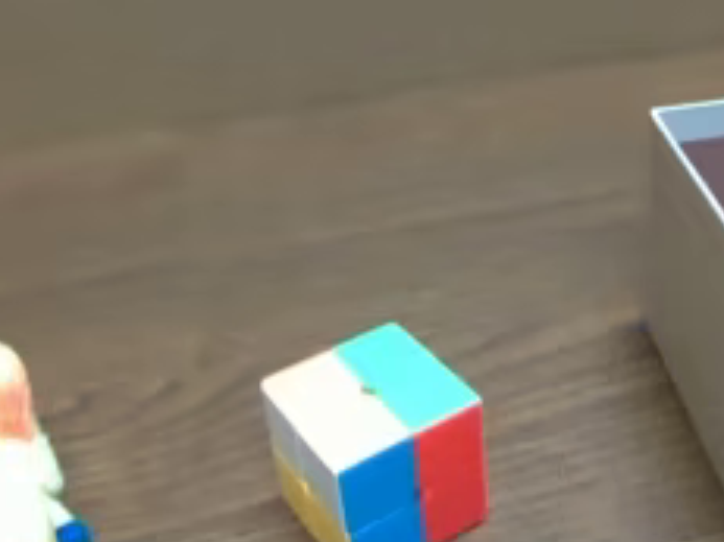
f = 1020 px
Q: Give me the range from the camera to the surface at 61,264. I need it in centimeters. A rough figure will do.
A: 48
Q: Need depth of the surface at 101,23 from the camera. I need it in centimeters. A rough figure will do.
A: 57
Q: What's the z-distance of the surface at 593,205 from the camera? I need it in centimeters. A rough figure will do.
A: 47
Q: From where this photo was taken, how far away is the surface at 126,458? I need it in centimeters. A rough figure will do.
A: 36
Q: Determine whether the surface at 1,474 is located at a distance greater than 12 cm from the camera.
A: Yes.
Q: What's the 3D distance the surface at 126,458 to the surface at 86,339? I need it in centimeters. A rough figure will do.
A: 8
